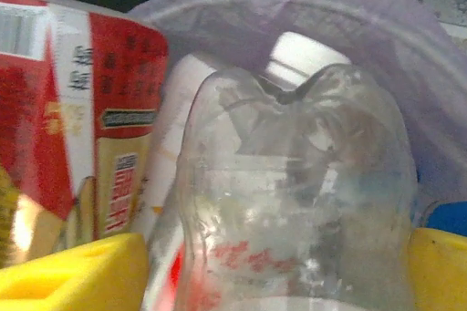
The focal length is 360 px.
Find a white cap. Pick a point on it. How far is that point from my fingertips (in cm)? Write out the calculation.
Where the fingertips would meet: pixel (277, 248), depth ≈ 9.3 cm
White cap: pixel (297, 56), depth ≈ 13.8 cm
Ahead = object depth - fingertip depth = 13.8 - 9.3 = 4.5 cm
Right of the fingertips ≈ 0.8 cm
Down from the fingertips ≈ -5.8 cm
Distance = √(ahead² + right² + down²) = √(4.5² + 0.8² + (-5.8)²) = 7.4 cm
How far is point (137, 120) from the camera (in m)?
0.156
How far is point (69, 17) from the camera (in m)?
0.124
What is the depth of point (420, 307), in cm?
8.8
